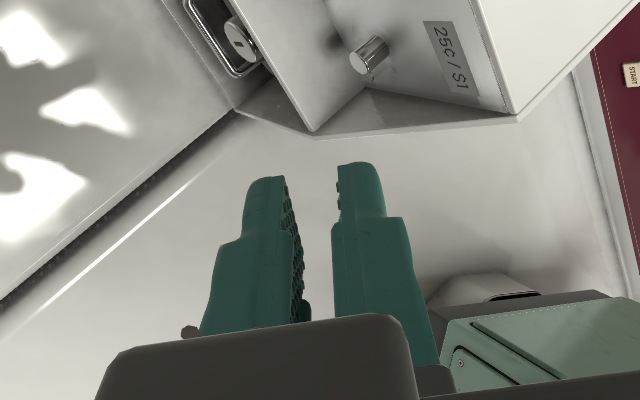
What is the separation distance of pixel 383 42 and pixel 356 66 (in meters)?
0.016

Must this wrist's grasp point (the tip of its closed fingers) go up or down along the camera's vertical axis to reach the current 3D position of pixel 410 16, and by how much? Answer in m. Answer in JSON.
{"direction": "up", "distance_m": 0.075}

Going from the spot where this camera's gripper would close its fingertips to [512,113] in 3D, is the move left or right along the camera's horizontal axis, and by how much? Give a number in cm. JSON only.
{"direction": "right", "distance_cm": 7.4}

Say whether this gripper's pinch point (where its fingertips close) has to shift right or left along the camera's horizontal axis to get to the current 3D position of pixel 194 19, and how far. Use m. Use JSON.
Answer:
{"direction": "left", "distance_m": 0.070}

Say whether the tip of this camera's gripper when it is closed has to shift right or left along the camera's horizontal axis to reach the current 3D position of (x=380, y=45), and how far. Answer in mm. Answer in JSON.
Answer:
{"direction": "right", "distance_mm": 27}

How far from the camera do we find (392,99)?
0.263m

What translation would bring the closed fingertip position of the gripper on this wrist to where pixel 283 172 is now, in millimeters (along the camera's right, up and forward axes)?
(-26, 23, 232)

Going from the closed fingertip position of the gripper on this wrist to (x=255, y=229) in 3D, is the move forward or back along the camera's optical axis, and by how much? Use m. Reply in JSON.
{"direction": "back", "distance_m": 0.029}

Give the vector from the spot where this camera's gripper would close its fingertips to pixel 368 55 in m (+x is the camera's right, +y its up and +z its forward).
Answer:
(0.021, 0.066, 0.081)

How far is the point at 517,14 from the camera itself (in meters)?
0.193

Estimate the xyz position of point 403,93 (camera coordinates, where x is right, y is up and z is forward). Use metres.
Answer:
(0.040, 0.051, 0.261)

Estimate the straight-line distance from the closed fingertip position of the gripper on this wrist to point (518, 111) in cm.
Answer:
9.8

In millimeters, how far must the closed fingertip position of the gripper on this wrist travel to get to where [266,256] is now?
41

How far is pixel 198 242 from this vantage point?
36.9 centimetres

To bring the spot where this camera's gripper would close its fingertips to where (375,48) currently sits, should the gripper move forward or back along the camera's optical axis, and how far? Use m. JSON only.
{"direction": "forward", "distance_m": 0.082}

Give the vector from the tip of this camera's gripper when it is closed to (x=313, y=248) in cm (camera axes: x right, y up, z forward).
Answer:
(-0.5, -3.5, 26.5)

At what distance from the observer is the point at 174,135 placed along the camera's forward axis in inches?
13.38

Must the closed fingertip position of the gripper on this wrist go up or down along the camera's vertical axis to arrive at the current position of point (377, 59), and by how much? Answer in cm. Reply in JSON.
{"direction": "up", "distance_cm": 6.5}
